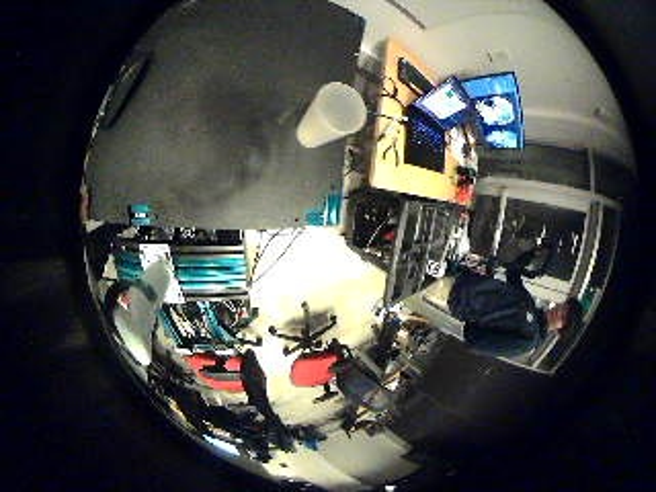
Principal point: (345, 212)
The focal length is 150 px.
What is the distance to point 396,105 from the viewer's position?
528 millimetres

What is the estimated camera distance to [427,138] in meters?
0.659

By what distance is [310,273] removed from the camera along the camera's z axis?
130.5 centimetres

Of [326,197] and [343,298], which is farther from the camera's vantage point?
[343,298]

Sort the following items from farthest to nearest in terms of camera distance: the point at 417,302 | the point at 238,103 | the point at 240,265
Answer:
the point at 417,302 > the point at 240,265 > the point at 238,103

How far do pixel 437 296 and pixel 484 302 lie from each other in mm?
306

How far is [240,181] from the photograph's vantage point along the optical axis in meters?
0.286

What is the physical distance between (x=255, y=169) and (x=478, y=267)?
51.22 inches

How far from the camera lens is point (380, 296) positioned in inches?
76.90

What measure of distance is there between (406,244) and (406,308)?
89.76 inches

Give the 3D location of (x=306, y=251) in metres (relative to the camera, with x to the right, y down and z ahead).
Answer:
(-0.456, 0.337, 1.258)

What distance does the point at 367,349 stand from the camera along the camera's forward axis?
202.3 centimetres

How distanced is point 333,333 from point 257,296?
1078 mm

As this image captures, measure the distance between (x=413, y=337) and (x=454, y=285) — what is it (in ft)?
5.425

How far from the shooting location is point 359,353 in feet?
6.317

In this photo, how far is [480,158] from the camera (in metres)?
2.001

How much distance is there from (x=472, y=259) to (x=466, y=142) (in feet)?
2.974

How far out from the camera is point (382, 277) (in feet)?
6.240

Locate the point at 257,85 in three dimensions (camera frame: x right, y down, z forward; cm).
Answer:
(-24.6, -30.3, 25.8)

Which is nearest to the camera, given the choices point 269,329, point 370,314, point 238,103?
point 238,103

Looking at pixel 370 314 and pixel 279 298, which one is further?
pixel 370 314

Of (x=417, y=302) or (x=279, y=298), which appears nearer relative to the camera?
(x=279, y=298)

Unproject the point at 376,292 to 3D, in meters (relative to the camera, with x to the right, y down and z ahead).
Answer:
(0.210, 1.053, 1.886)
